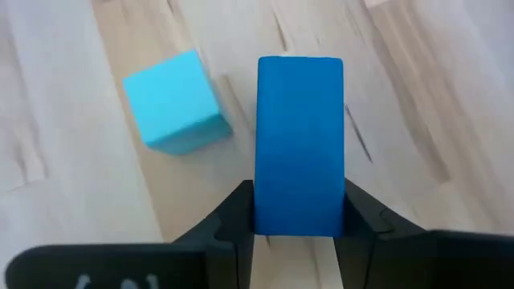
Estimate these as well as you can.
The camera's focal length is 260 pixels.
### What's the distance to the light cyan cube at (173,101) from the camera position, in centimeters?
8.9

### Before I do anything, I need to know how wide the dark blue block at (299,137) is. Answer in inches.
1.0

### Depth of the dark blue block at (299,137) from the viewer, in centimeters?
7.8

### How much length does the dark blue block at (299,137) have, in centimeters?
5.4

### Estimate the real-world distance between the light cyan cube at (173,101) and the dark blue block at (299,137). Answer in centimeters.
4.5

